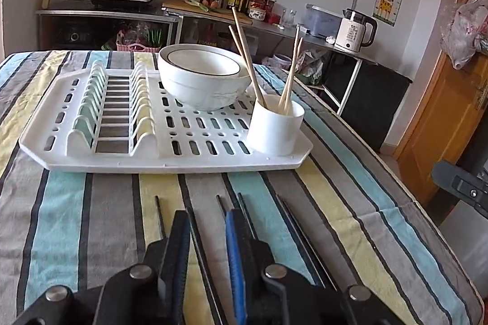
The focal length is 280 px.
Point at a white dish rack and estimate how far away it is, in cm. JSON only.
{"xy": [98, 118], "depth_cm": 36.1}
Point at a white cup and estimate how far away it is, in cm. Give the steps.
Position in the image: (273, 132)
Edges: (250, 119), (299, 131)
Apparent span = √((299 − 250)² + (131 − 119)²) = 50 px
Physical span ≈ 6.6 cm
Depth = focal length × physical span / apparent span = 280 × 6.6 / 50 = 37.0 cm
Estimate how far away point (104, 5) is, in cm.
115.1
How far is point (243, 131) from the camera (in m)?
0.41
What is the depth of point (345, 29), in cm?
125.6
